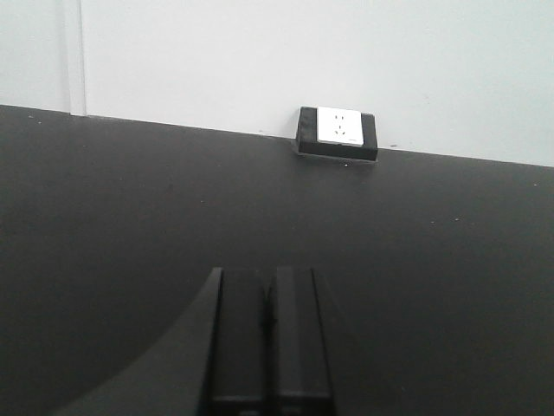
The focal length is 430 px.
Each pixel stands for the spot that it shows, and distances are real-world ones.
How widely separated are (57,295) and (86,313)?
0.04 m

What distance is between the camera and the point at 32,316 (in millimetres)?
342

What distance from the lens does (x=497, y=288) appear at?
46.3 centimetres

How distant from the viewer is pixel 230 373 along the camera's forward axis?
82mm

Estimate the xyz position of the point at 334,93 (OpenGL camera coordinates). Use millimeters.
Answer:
(134, 187, -833)

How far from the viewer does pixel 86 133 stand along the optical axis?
2.439 feet

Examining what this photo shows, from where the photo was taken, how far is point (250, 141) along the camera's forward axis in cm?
81.5

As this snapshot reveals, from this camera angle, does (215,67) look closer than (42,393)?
No

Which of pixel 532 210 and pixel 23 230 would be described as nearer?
pixel 23 230

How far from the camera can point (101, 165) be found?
0.63 metres

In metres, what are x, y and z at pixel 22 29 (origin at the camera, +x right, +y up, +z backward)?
(-0.438, 0.288, -0.775)

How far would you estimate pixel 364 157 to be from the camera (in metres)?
0.79

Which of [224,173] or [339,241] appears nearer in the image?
[339,241]

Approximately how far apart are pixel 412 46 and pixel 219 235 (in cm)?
54.9

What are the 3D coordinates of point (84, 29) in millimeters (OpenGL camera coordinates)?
(-327, 287, -777)

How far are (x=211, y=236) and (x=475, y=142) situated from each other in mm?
648

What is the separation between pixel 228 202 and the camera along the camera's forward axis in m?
0.57

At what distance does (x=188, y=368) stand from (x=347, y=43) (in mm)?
796

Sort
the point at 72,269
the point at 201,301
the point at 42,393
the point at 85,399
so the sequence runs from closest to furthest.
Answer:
the point at 85,399 → the point at 201,301 → the point at 42,393 → the point at 72,269

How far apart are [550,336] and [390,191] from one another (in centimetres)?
31.7

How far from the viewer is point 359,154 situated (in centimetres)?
79.0

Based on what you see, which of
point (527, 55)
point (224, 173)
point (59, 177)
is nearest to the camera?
point (59, 177)
